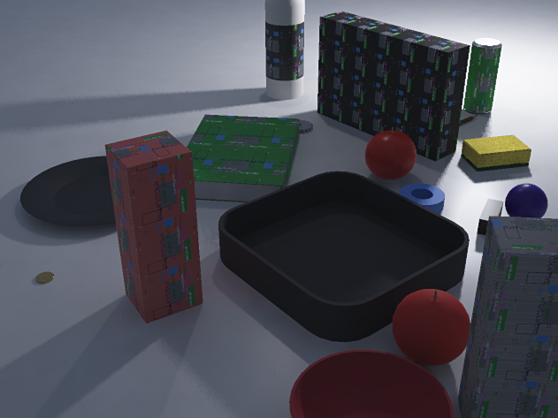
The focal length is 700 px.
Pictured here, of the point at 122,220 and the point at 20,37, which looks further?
the point at 20,37

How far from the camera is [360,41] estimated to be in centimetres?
120.1

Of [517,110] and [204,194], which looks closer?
[204,194]

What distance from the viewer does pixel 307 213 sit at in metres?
1.017

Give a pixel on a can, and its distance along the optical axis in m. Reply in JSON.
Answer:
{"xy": [482, 75], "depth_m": 1.295}

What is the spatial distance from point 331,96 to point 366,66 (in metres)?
0.113

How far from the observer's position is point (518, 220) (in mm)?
593

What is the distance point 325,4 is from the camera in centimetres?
205.1

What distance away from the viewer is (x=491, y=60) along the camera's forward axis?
1280 mm

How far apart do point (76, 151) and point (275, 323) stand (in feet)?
1.884

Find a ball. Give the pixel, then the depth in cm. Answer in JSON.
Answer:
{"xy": [526, 201], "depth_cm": 96.1}

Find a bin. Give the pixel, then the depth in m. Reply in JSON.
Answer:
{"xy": [340, 252], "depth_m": 0.930}

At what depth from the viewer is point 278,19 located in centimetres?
132.8

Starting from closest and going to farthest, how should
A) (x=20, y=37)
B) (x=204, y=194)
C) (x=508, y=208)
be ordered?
1. (x=508, y=208)
2. (x=204, y=194)
3. (x=20, y=37)

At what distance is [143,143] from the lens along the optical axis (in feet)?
2.482

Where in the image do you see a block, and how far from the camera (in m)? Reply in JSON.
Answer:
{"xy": [489, 210], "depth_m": 0.980}

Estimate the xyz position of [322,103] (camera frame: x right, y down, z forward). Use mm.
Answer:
(82, -199, 1328)

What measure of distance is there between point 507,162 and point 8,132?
2.873 ft

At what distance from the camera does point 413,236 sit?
3.159 feet

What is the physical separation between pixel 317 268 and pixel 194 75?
771mm

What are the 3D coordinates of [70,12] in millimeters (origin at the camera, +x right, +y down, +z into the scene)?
(-595, -560, 1994)
